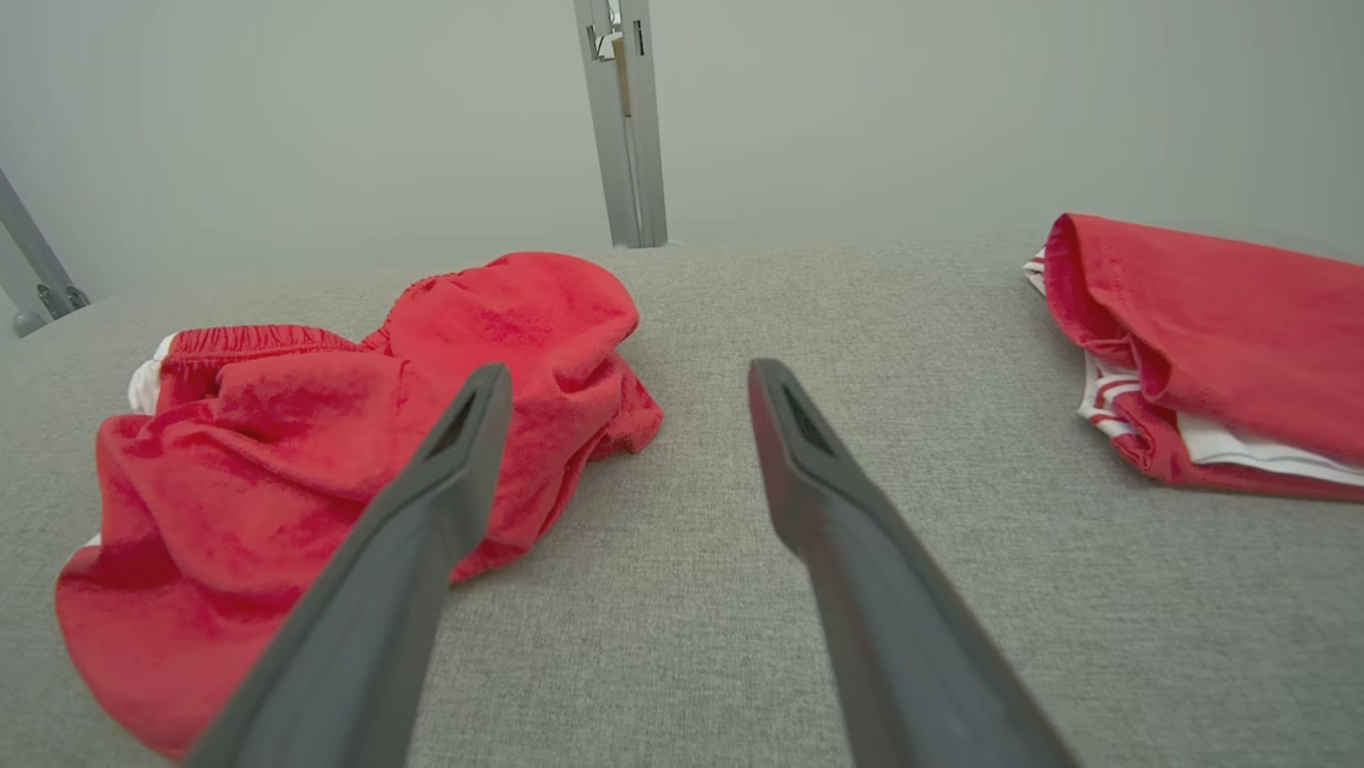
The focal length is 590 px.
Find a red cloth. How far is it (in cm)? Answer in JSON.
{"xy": [241, 477], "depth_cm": 23.1}
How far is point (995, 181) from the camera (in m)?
0.662
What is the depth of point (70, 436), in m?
0.340
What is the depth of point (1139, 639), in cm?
17.1
